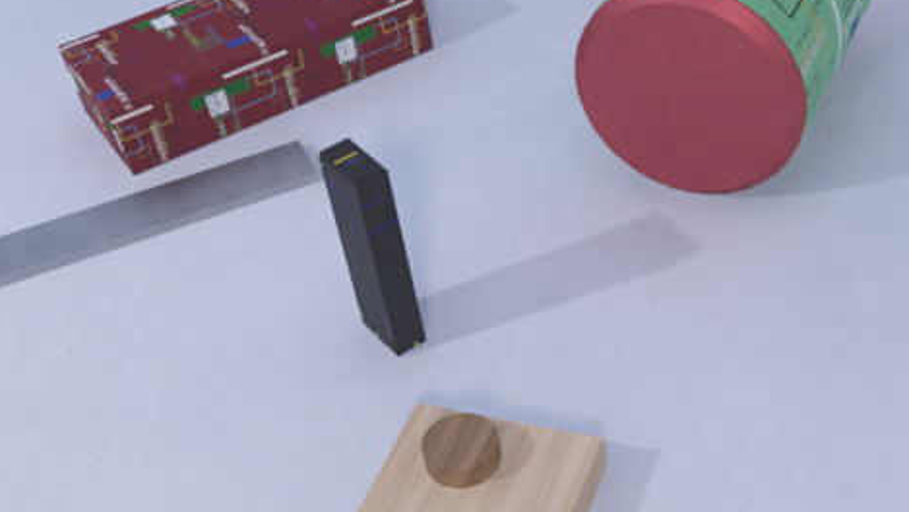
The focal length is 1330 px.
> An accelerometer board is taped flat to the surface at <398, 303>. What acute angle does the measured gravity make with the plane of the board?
0 degrees
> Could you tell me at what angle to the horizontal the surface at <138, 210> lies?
0 degrees
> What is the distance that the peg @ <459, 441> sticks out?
7 mm
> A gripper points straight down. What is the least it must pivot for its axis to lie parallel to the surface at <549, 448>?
90 degrees
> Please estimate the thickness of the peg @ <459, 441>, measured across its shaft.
20 mm
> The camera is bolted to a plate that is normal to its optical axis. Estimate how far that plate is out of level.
51 degrees
